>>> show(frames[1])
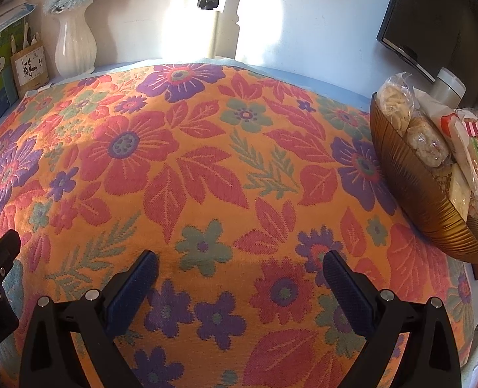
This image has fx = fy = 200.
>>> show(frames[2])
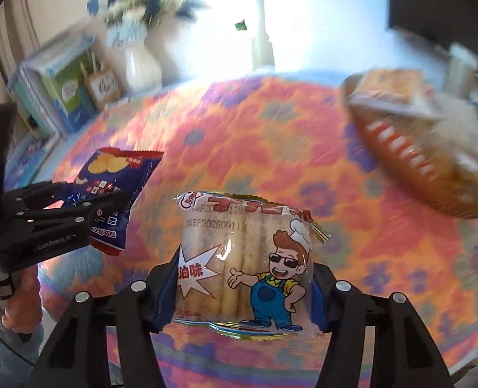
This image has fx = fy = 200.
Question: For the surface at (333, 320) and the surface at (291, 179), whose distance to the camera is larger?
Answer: the surface at (291, 179)

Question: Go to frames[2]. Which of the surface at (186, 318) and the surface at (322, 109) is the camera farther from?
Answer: the surface at (322, 109)

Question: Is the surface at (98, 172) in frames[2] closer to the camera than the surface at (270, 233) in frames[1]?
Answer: no

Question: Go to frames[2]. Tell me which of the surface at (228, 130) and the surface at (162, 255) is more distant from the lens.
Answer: the surface at (228, 130)

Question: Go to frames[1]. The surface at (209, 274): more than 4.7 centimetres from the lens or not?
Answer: yes

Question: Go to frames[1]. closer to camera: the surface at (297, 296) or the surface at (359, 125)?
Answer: the surface at (297, 296)

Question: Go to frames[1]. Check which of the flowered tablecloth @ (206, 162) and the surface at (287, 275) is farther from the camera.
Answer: the flowered tablecloth @ (206, 162)

